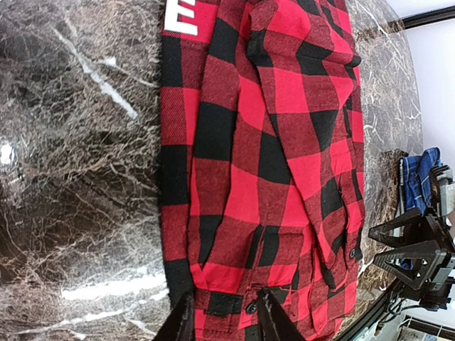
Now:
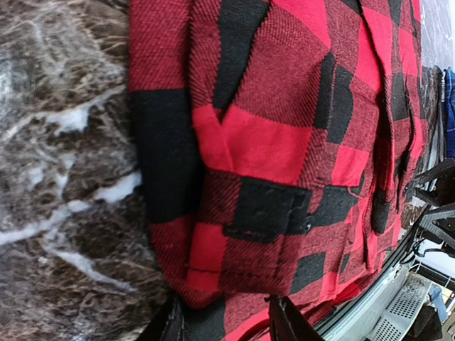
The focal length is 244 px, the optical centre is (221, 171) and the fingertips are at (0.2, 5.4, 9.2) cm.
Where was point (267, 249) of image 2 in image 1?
[224, 320]
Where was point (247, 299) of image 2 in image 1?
out of view
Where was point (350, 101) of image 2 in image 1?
[277, 242]
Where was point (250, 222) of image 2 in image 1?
[215, 309]
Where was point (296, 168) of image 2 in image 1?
[235, 287]
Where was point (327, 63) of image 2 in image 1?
[258, 230]
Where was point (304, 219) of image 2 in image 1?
[241, 307]
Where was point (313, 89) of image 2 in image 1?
[248, 246]
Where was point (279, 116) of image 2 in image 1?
[229, 263]
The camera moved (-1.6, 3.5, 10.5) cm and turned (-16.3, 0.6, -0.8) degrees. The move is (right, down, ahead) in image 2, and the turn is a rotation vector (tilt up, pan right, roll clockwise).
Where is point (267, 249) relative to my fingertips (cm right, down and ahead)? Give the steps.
In image 1: (224, 320)
Lens distortion: large, but it has little effect on this depth
With the camera's turn undone = (224, 320) rotated by (16.3, -0.6, 0.8) degrees = (220, 237)
Shift in x = 220 - 267 = -47 px
Pixels from centre = 220 - 221 = -1 px
Depth = (focal length * move right - pixels from centre * move ahead) / shift = (244 * (-1.6) - (-1) * 10.5) / (-47) = (-390.4 - (-10.5)) / (-47) = -379.9 / (-47) = 8.1 cm
Right of the camera = (x - centre x) * depth / focal length = (267 - 221) * 8.1 / 244 = 1.5 cm
Down from the camera = (y - centre y) * depth / focal length = (249 - 171) * 8.1 / 244 = 2.6 cm
Offset = (right, down, depth) - fingertips = (1.5, 2.6, 8.1) - (0.2, 5.4, 9.2) = (1.3, -2.8, -1.1) cm
Between the fingers? no
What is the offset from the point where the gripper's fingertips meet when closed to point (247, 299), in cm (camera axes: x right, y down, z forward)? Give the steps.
In image 1: out of view, so can't triangulate
Estimated depth ~ 10.7 cm
Right of the camera ~ 1.3 cm
Down from the camera ~ 6.2 cm
Offset = (right, down, depth) - fingertips = (1.3, 6.2, 10.7) - (0.2, 5.4, 9.2) = (1.1, 0.8, 1.5) cm
Between the fingers? maybe
